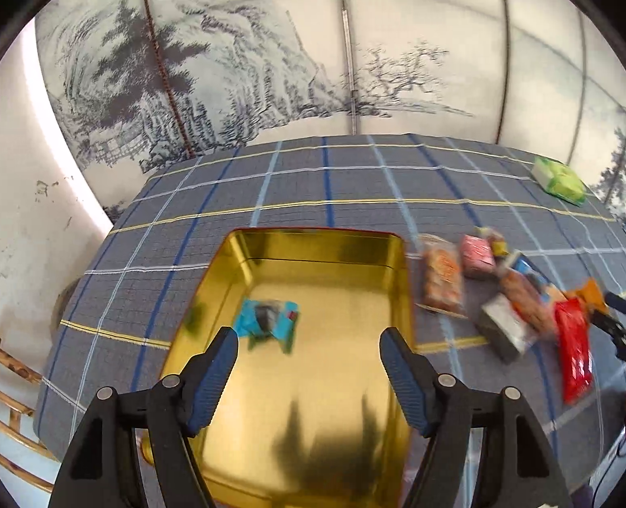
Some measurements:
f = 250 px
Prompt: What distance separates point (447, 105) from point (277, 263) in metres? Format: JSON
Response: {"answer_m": 0.689}

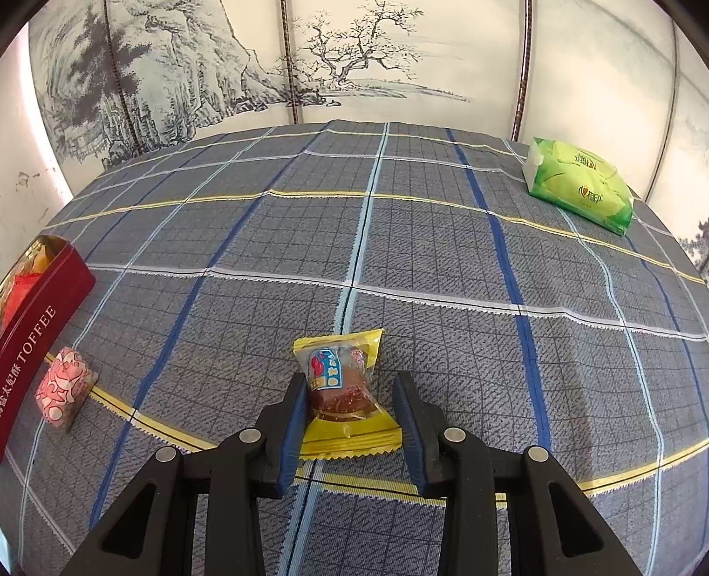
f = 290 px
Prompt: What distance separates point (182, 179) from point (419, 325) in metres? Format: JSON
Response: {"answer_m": 0.372}

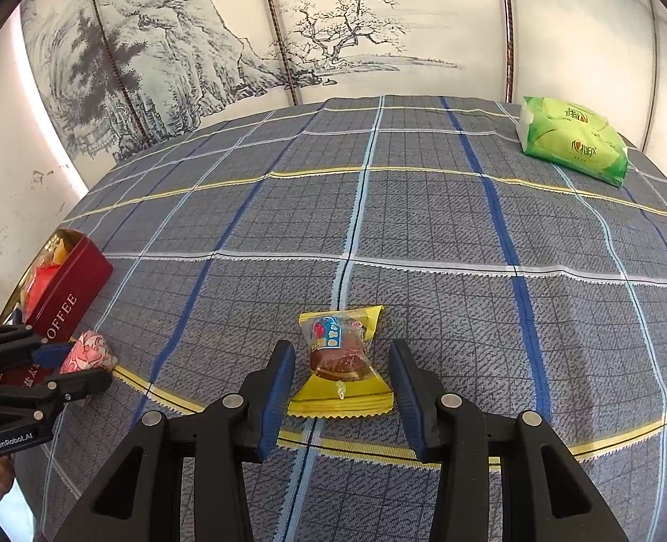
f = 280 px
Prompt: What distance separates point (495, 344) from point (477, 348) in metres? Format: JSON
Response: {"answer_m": 0.011}

